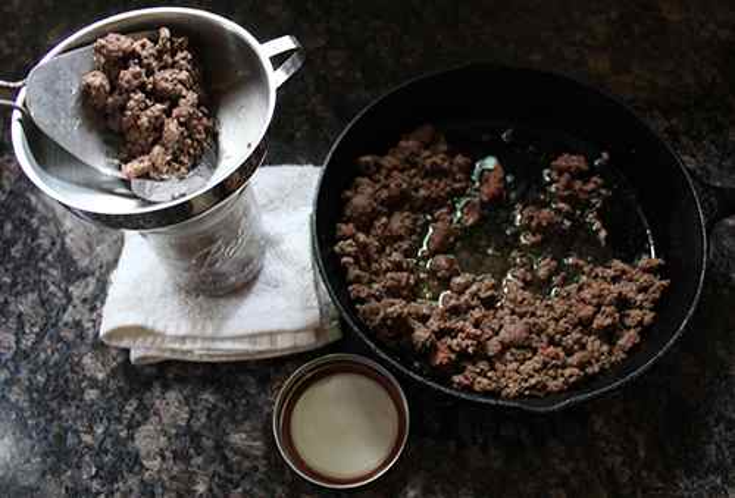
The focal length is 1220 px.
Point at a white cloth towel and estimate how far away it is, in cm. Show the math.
Pixel: (238, 313)
Edge pixels: (106, 343), (309, 254)
Apparent size = sqrt((309 - 106)^2 + (343 - 254)^2) = 222 px
Actual size: about 13.8 cm
Distance = focal length * actual size / apparent size = 1220 * 13.8 / 222 = 75.8 cm
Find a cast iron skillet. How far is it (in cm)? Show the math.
Pixel: (566, 131)
Edge pixels: (349, 125), (704, 254)
Apparent size = sqrt((704 - 349)^2 + (254 - 125)^2) = 378 px
Actual size: about 24.7 cm
Distance = focal length * actual size / apparent size = 1220 * 24.7 / 378 = 79.7 cm
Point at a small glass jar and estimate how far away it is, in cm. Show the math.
Pixel: (213, 246)
Edge pixels: (166, 269), (260, 225)
Apparent size = sqrt((260 - 166)^2 + (269 - 225)^2) = 104 px
Actual size: about 6.3 cm
Distance = focal length * actual size / apparent size = 1220 * 6.3 / 104 = 73.9 cm
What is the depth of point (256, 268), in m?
0.776
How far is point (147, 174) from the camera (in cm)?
67.5
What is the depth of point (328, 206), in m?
0.772
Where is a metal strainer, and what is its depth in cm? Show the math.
Pixel: (225, 201)
Edge pixels: (158, 254), (216, 16)
Apparent size = sqrt((216 - 158)^2 + (254 - 16)^2) = 245 px
Actual size: about 14.0 cm
Distance = focal length * actual size / apparent size = 1220 * 14.0 / 245 = 69.7 cm
